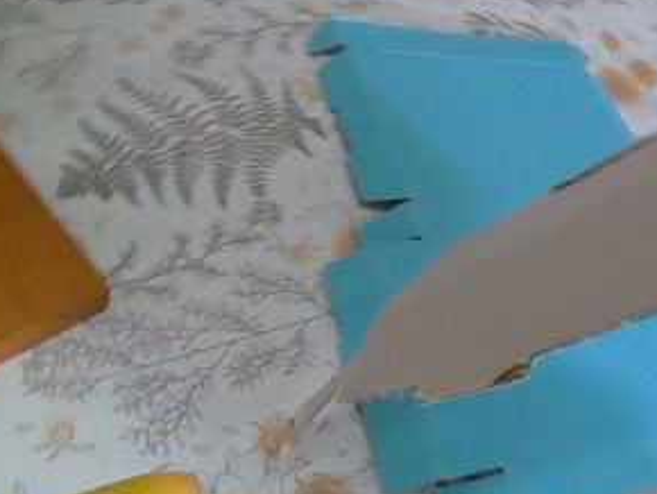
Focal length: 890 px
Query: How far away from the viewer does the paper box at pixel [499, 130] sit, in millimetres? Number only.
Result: 560
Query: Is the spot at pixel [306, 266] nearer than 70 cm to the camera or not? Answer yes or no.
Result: yes
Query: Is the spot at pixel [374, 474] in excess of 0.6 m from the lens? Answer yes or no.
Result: no
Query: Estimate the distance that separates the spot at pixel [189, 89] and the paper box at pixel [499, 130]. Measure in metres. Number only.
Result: 0.193
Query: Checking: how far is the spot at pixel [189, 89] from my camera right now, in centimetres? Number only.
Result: 52.6
